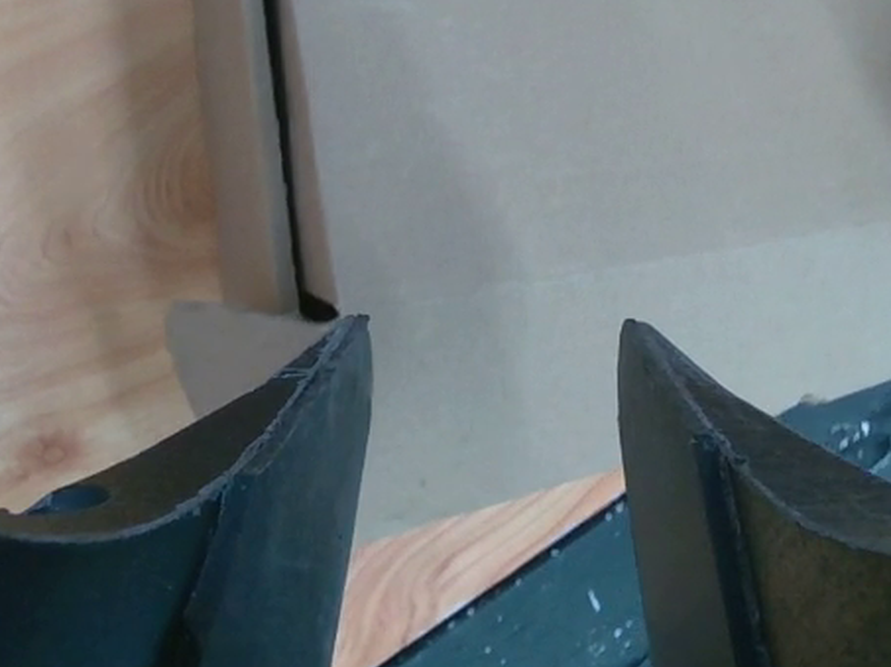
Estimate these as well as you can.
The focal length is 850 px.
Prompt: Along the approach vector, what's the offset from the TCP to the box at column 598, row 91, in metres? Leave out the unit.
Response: 0.085

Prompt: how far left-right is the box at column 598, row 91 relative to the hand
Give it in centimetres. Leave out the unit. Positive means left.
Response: -2.6

